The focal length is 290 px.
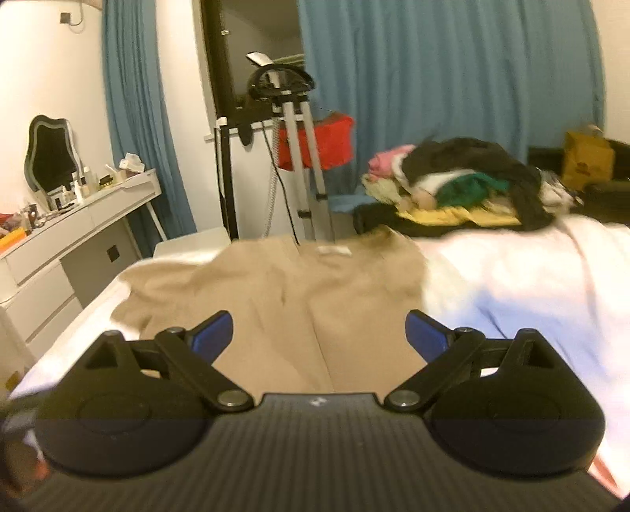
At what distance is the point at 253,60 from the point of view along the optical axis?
0.831 meters

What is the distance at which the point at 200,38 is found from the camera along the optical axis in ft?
4.298

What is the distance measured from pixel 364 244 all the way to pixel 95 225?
126.3 centimetres

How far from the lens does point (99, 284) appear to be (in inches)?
55.37

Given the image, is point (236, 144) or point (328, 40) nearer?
point (328, 40)

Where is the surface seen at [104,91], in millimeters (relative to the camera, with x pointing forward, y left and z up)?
(1330, 1413, 1012)

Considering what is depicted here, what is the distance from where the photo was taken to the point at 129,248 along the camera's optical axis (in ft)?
5.611

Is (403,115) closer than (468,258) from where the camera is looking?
No

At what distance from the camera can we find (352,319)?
34.1 cm

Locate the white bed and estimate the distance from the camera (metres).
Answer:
[512,284], 0.361 metres

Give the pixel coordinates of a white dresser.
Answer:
(78,232)

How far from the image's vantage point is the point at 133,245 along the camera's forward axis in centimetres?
173.3

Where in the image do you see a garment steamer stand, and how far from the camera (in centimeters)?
[296,152], 93.2 centimeters

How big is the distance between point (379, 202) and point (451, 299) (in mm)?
867

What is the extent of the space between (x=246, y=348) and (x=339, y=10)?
1455 millimetres

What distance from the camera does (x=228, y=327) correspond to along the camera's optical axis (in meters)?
0.117

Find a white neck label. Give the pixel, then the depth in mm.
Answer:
(334, 251), 499 mm

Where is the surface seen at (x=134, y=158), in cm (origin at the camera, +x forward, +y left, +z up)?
(143.4, 110.7, 51.9)

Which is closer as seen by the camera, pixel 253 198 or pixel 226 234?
pixel 226 234

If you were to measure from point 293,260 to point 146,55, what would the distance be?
1.699 m

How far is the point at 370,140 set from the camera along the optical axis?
1.357 metres
